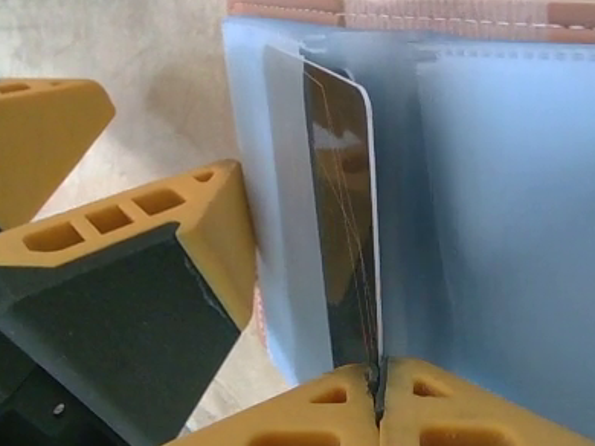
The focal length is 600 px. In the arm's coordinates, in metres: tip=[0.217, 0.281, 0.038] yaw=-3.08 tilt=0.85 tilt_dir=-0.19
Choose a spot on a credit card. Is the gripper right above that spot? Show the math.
Credit card: at (348, 223)
Where the gripper would land: (477, 337)
Error right in the image: about -0.023 m
Error up in the image: about 0.018 m
Image right, in the arm's axes = (cos(yaw), sin(yaw)) = (cos(-3.08), sin(-3.08)) = (-0.998, -0.062)
Image up, in the arm's axes = (-sin(yaw), cos(yaw)) = (0.062, -0.998)
Move = error right * image right + error up * image up = -0.023 * (-0.998, -0.062) + 0.018 * (0.062, -0.998) = (0.024, -0.017) m
New position = tip + move = (0.217, 0.281) + (0.024, -0.017) = (0.241, 0.264) m
Distance to move = sqrt(0.024^2 + (-0.017)^2) = 0.029 m
Lined up (within 0.02 m)? 0.029 >= 0.02, so no
